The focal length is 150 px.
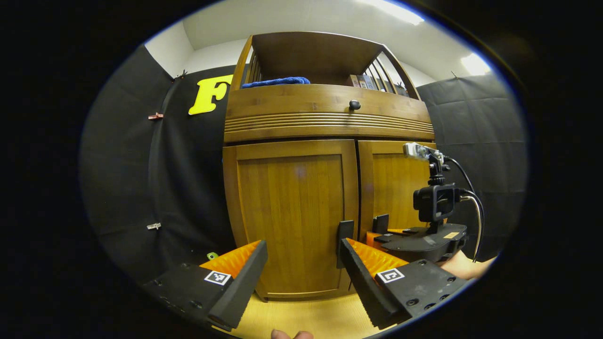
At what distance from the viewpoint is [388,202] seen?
0.302 meters

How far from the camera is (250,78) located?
421 mm

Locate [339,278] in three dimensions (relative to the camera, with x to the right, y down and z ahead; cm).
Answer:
(10.6, 32.7, 30.4)

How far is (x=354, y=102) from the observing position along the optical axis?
10.69 inches

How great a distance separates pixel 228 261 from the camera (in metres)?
0.092

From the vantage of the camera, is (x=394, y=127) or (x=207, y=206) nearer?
(x=394, y=127)

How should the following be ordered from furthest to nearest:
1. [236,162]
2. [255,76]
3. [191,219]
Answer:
[191,219], [255,76], [236,162]

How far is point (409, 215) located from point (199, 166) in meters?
0.889

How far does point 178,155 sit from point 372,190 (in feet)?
2.908

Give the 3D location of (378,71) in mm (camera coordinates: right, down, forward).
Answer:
(368, -537, 479)

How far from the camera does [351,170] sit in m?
0.296

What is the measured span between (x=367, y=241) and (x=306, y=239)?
0.447 ft

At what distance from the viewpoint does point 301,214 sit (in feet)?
0.967

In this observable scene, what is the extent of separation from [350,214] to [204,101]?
3.012 feet

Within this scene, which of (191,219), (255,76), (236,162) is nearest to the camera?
(236,162)

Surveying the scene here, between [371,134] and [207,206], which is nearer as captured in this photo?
[371,134]

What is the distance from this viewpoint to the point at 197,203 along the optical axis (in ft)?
2.122

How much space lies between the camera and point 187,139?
2.049 ft

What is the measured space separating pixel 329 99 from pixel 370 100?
103 mm

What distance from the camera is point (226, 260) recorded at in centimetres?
9.2

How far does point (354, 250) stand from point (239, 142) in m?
0.284

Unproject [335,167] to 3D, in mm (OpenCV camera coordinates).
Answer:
(70, -11, 295)
